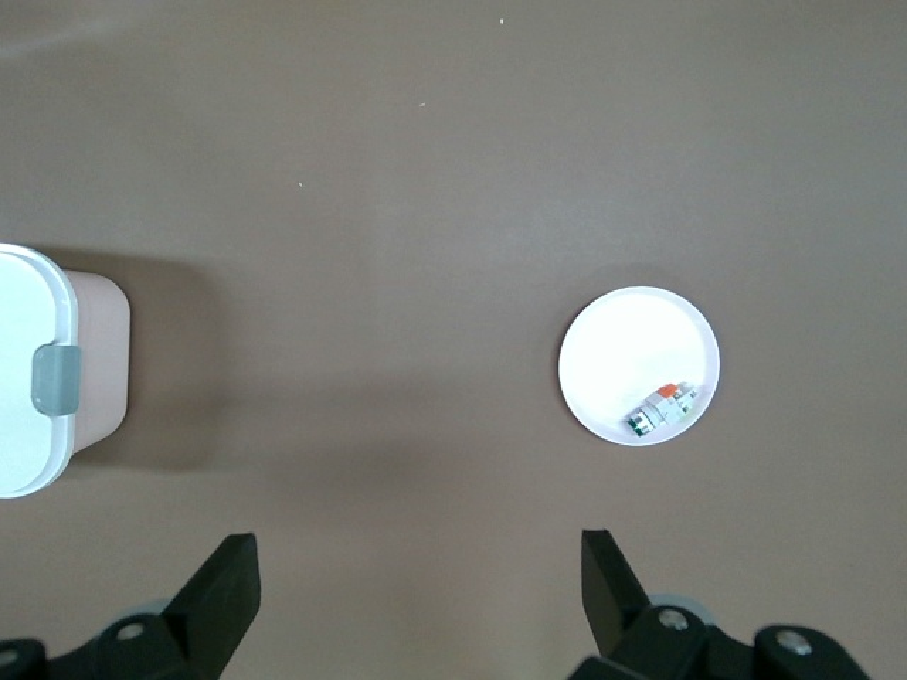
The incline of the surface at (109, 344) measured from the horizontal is 81°.
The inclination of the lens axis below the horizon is 86°.
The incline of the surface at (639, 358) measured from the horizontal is 1°.
